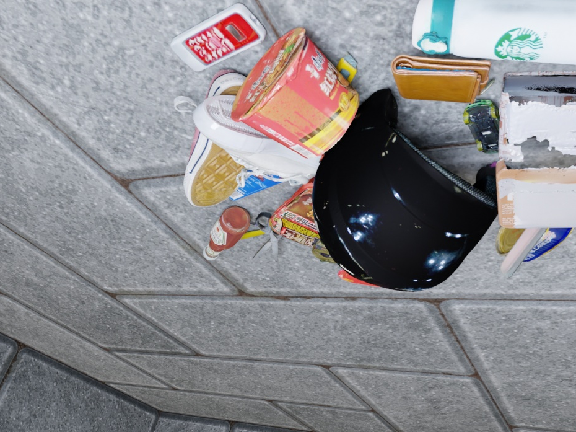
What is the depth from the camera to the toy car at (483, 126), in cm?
74.5
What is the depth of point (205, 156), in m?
0.804
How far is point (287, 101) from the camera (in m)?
0.649
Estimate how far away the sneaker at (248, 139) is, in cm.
78.8
